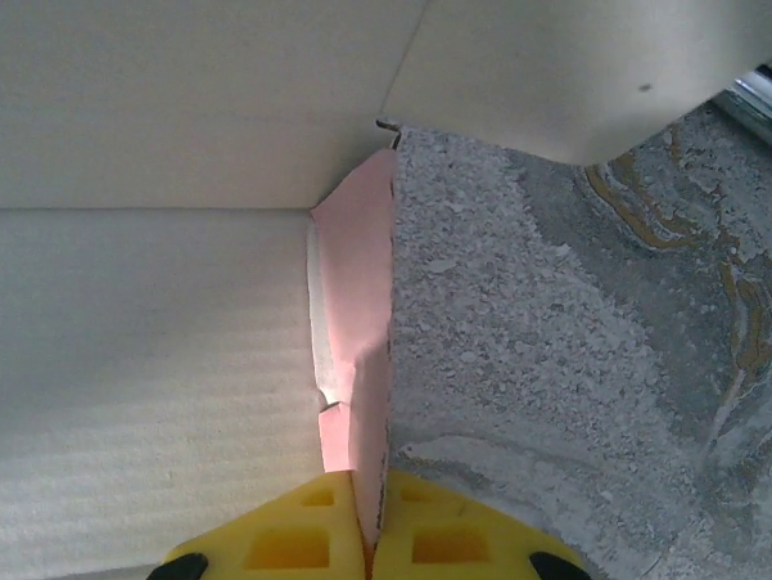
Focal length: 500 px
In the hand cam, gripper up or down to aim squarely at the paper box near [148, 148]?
Up.

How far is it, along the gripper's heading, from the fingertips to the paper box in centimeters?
Approx. 1.6 cm.

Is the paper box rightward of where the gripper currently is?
Nope.

